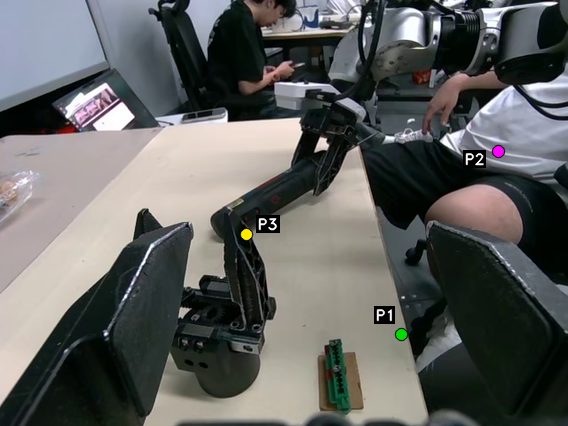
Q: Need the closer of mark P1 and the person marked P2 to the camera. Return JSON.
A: {"answer": "mark P1"}
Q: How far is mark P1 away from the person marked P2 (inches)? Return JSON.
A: {"answer_in": 29.7}
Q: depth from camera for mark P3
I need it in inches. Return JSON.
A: {"answer_in": 7.7}
